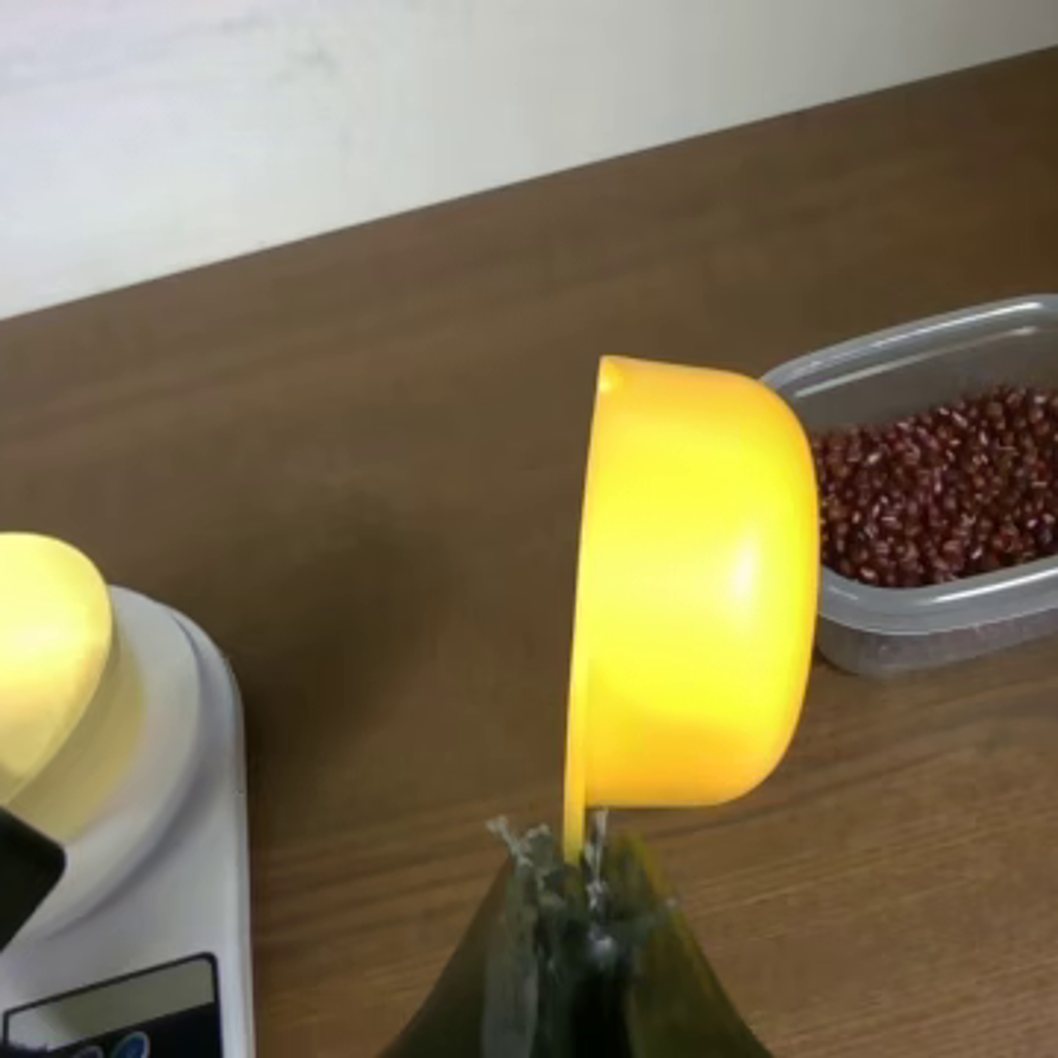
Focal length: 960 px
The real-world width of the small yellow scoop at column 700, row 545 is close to 2.4 cm.
